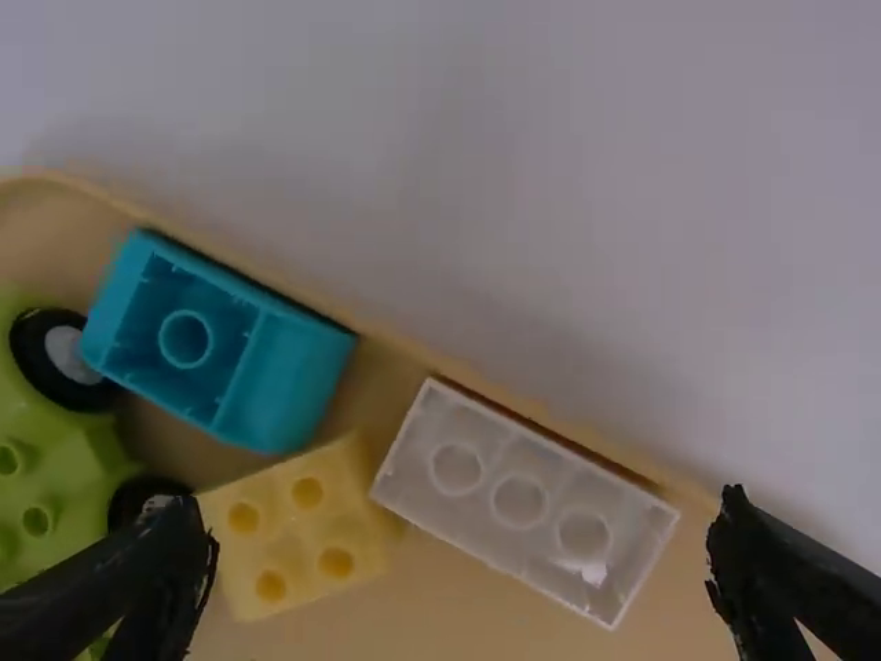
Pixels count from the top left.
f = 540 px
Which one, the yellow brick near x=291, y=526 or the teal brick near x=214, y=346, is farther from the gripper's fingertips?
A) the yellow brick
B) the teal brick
B
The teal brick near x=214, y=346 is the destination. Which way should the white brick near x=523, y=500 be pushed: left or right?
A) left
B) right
A
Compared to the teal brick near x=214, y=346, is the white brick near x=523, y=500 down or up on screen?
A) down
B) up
A
